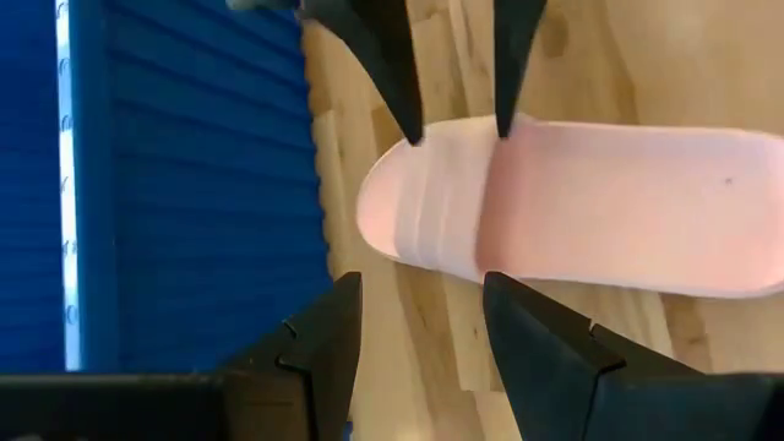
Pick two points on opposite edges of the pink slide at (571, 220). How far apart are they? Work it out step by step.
True span ≈ 8.2 cm
Edge pixels: (568, 280), (578, 124)
Span in pixels = √((578 - 568)² + (280 - 124)²) = 156 px
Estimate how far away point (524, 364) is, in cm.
8.1
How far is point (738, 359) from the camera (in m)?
0.18
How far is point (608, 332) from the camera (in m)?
0.07
